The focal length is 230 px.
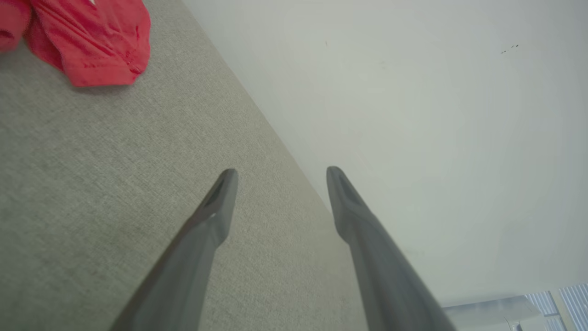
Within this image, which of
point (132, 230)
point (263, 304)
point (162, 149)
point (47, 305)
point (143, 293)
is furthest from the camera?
point (263, 304)

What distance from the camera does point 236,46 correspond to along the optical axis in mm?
540

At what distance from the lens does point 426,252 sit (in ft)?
2.902

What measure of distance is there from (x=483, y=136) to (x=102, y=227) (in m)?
0.801

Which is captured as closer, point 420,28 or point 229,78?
point 229,78

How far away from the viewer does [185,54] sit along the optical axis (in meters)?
0.286

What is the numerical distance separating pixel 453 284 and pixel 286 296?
3.664 feet

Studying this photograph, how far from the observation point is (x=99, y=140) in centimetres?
15.7

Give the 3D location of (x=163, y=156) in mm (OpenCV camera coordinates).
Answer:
(-113, -2, 198)

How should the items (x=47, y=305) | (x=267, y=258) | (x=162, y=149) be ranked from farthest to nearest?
(x=267, y=258)
(x=162, y=149)
(x=47, y=305)

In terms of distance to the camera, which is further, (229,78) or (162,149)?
(229,78)

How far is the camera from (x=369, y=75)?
548 millimetres

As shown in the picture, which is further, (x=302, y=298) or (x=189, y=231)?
(x=302, y=298)

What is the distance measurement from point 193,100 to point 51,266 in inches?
7.60

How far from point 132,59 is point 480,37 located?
2.143ft

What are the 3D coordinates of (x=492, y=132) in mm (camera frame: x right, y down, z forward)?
(540, -73, 588)

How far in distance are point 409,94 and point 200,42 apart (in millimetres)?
491

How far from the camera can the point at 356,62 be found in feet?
1.754

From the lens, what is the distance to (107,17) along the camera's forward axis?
170 millimetres

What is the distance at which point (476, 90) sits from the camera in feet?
1.768

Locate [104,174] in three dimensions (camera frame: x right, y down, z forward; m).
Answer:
(-0.130, 0.010, 0.153)

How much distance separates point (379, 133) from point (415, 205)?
1.039 ft

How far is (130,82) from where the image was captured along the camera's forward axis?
18.2 centimetres
